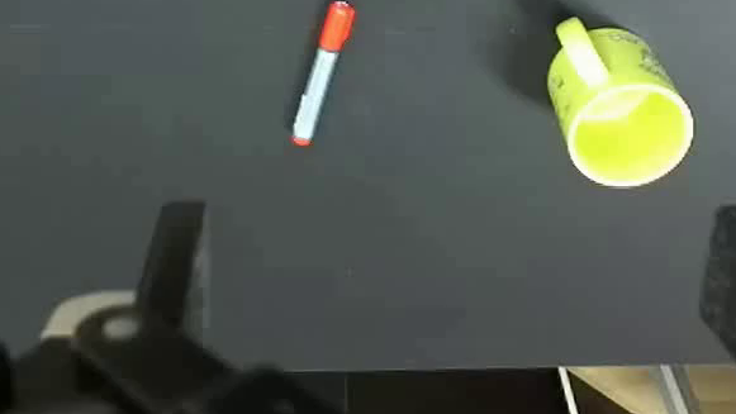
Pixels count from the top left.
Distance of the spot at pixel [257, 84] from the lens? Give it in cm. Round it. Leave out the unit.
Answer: 77
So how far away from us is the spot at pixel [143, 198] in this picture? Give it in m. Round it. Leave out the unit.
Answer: 0.84
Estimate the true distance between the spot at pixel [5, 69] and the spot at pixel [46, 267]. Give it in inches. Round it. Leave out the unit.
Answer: 9
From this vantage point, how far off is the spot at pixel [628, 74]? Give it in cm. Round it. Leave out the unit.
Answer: 66
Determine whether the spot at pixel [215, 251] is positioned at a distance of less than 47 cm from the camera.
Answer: no
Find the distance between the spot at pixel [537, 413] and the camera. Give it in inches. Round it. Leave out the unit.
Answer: 66
